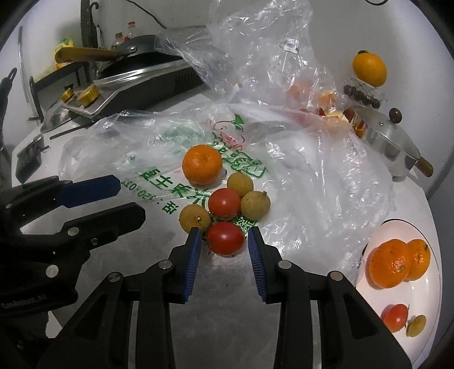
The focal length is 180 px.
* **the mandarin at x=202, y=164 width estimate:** 4 centimeters.
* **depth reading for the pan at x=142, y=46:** 31 centimeters.
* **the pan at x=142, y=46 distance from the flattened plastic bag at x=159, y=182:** 41 centimeters.
